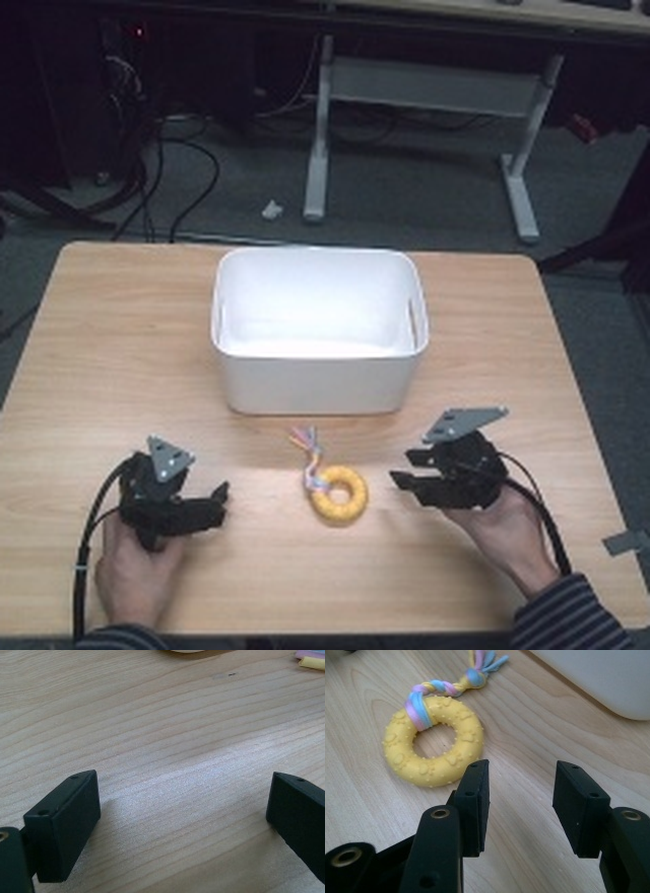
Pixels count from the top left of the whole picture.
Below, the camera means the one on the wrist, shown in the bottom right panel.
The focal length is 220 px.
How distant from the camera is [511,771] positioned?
156 mm

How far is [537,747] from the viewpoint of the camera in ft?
0.528

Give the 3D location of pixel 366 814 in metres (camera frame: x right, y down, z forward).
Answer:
(-0.081, 0.029, 0.154)

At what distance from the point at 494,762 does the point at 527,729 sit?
37 millimetres

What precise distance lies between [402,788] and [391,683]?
0.331ft

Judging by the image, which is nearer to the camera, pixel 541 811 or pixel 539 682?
pixel 541 811

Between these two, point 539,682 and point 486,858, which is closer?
point 486,858

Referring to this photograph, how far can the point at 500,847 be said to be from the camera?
137 mm

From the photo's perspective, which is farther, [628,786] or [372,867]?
[628,786]

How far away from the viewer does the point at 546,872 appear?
0.129m

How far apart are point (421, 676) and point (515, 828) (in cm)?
15.5

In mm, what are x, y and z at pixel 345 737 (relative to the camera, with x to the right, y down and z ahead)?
(-111, -27, 181)

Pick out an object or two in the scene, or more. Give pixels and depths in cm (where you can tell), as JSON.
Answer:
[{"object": "ring toy", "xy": [433, 747]}, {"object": "white bin", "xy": [635, 675], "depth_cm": 12.3}]

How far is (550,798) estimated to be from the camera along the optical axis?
0.145 meters

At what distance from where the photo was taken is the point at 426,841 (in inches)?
2.36

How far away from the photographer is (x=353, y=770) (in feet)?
0.554

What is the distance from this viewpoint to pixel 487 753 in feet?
0.535

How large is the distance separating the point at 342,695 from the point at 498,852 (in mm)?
185
